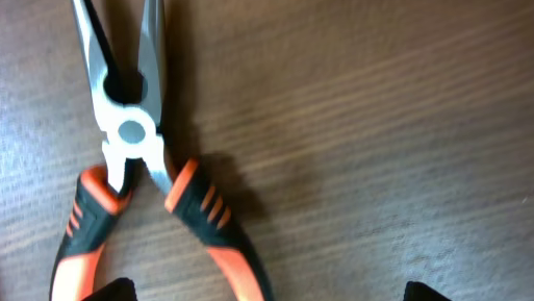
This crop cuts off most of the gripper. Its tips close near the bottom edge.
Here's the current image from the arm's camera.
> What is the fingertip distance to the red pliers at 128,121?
7.1 cm
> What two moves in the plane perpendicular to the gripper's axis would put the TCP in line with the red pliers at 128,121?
left by 4.6 cm / up by 4.0 cm
